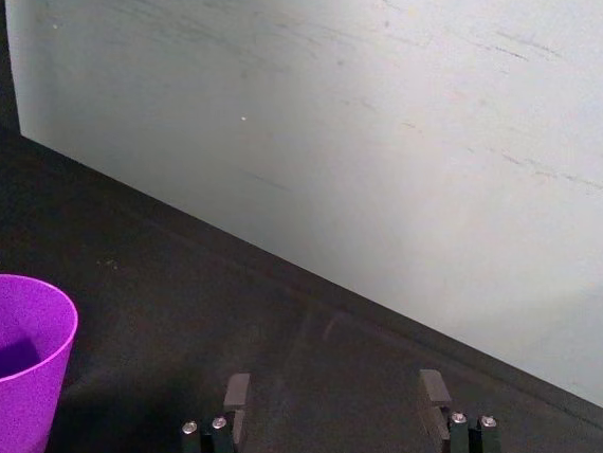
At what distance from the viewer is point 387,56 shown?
0.608m

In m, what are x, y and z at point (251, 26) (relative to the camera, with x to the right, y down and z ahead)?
(-0.079, -0.314, 0.657)

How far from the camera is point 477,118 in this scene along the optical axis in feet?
1.958

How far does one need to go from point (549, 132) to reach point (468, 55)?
0.513ft

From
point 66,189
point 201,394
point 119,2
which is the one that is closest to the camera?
point 201,394

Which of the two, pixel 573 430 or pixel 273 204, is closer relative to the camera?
pixel 573 430

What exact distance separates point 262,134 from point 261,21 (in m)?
0.175

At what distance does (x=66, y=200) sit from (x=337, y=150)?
409 mm

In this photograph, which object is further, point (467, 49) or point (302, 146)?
point (302, 146)

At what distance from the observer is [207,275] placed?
0.377 meters

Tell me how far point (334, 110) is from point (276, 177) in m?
0.155

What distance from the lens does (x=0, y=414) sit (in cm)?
15.2

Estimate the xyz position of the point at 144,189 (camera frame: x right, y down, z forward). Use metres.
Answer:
(-0.316, -0.073, 0.840)

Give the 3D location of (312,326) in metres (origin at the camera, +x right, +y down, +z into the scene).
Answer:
(0.010, 0.086, 0.356)

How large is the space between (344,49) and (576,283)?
0.505 m

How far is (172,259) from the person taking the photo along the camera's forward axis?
0.382 metres

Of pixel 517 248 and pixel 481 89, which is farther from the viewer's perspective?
pixel 517 248

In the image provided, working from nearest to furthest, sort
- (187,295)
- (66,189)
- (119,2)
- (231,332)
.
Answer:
1. (231,332)
2. (187,295)
3. (66,189)
4. (119,2)

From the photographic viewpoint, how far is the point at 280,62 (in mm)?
661

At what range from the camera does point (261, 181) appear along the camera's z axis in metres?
0.746

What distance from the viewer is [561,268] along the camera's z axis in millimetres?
633

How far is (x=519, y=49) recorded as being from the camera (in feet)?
1.808
